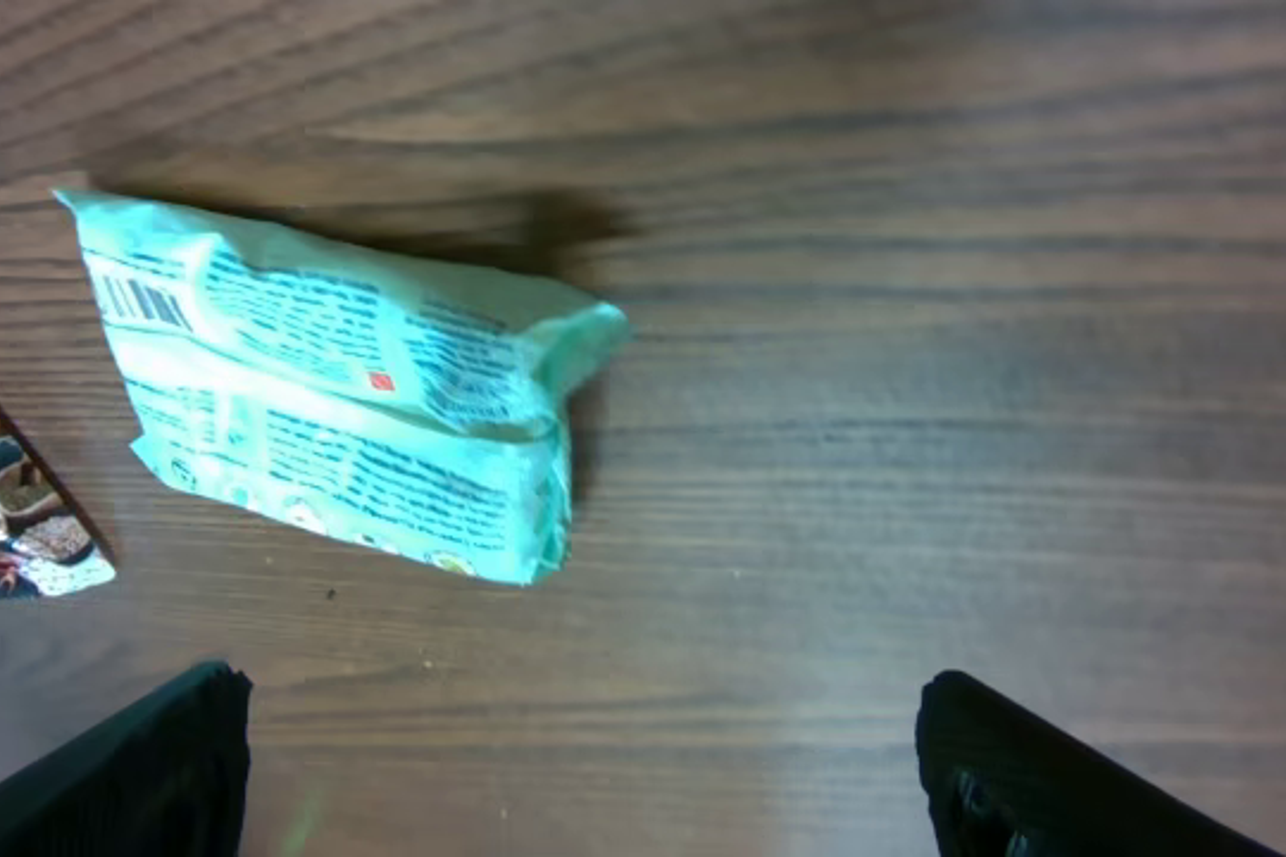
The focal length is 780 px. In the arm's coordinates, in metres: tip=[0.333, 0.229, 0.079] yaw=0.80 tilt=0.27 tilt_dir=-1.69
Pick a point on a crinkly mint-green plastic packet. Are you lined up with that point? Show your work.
Crinkly mint-green plastic packet: at (353, 377)
Spot straight below the gripper: (693, 369)
Gap right in the image: about -0.066 m
Gap up in the image: about 0.002 m
Image right, in the arm's axes = (cos(yaw), sin(yaw)) = (cos(0.80), sin(0.80)) = (0.697, 0.717)
Image up, in the arm's axes = (-sin(yaw), cos(yaw)) = (-0.717, 0.697)
Move = gap right * image right + gap up * image up = -0.066 * (0.697, 0.717) + 0.002 * (-0.717, 0.697) = (-0.047, -0.046) m
Goal = tip + move = (0.333, 0.229) + (-0.047, -0.046) = (0.286, 0.183) m
Distance to move = sqrt((-0.047)^2 + (-0.046)^2) = 0.066 m
Lined up (within 0.02 m)? 0.066 >= 0.02, so no
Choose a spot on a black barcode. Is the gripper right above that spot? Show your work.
Black barcode: at (129, 298)
Spot straight below the gripper: (693, 369)
Gap right in the image: about -0.119 m
Gap up in the image: about 0.012 m
Image right, in the arm's axes = (cos(yaw), sin(yaw)) = (cos(0.80), sin(0.80)) = (0.697, 0.717)
Image up, in the arm's axes = (-sin(yaw), cos(yaw)) = (-0.717, 0.697)
Move = gap right * image right + gap up * image up = -0.119 * (0.697, 0.717) + 0.012 * (-0.717, 0.697) = (-0.092, -0.077) m
Goal = tip + move = (0.333, 0.229) + (-0.092, -0.077) = (0.241, 0.152) m
Distance to move = sqrt((-0.092)^2 + (-0.077)^2) = 0.120 m
Lined up (within 0.02 m)? 0.120 >= 0.02, so no
